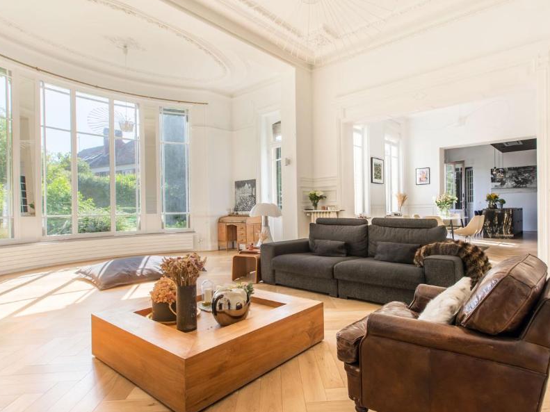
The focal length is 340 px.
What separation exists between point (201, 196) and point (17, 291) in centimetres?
437

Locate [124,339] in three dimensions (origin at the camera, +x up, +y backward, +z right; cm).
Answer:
(-84, -220, -94)

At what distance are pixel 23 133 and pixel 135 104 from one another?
7.67 feet

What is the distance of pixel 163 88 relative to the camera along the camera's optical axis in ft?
27.4

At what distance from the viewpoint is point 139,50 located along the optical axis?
6.66 metres

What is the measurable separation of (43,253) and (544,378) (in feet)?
24.2

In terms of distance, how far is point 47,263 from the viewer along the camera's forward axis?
650cm

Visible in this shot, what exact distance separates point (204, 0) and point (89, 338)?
15.7 ft

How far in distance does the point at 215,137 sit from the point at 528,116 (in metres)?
7.63

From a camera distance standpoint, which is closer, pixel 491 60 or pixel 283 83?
pixel 491 60

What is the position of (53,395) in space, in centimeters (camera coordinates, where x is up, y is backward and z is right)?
(-111, -206, -128)

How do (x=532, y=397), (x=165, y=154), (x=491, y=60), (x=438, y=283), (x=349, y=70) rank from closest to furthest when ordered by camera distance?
1. (x=532, y=397)
2. (x=438, y=283)
3. (x=491, y=60)
4. (x=349, y=70)
5. (x=165, y=154)

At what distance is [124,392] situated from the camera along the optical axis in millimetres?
2046

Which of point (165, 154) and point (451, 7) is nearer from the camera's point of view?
point (451, 7)

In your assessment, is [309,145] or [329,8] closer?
[329,8]

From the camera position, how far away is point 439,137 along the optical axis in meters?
9.73

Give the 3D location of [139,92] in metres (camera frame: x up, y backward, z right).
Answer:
(2.57, -8.06, -3.05)

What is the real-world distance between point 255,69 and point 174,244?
14.3 feet

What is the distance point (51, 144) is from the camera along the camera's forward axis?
6901mm

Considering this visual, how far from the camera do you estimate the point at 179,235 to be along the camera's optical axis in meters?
8.19

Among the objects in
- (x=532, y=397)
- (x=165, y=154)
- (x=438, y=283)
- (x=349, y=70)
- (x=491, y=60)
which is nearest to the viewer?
(x=532, y=397)

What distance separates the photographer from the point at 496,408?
3.87 ft

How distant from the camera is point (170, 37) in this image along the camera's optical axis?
6112 millimetres
